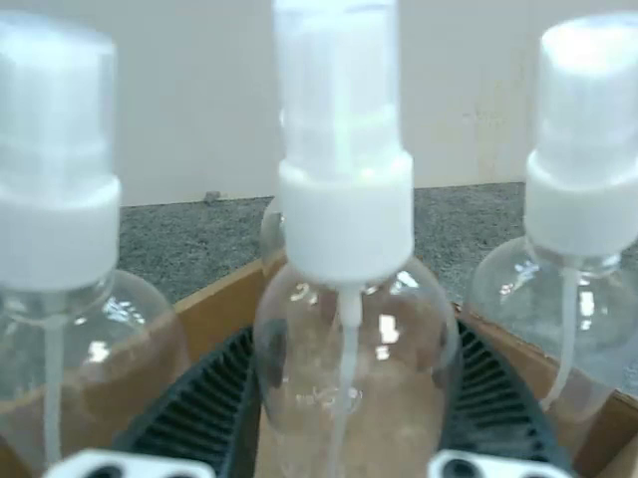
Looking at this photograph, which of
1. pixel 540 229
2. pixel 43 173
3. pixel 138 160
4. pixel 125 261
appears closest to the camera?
pixel 43 173

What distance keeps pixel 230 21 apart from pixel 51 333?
9.17 inches

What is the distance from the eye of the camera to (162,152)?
307 millimetres

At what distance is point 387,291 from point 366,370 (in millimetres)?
15

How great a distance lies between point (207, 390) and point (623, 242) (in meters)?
0.087

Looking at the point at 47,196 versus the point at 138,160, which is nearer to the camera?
the point at 47,196

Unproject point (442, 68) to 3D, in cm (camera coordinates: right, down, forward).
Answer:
(7.4, -11.4, 30.0)

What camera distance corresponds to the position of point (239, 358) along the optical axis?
9.7 centimetres

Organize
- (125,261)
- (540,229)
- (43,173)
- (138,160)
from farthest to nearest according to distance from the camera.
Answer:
(138,160) → (125,261) → (540,229) → (43,173)

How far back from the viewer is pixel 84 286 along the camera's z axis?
0.273 feet

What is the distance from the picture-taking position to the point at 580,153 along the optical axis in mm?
84

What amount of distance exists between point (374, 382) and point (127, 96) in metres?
0.269

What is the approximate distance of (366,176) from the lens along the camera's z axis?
6.8 cm

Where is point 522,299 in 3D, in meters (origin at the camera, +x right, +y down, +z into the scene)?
(0.047, 0.014, 0.110)

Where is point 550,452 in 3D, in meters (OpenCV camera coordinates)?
(0.037, 0.035, 0.075)

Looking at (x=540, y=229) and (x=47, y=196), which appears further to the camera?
(x=540, y=229)

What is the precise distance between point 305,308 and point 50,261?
0.148ft

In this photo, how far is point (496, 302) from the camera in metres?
0.115

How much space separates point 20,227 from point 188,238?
0.703 ft

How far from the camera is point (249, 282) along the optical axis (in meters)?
0.195

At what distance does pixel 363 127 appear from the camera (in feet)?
0.216

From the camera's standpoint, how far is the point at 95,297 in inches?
3.44

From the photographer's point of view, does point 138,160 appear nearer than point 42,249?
No
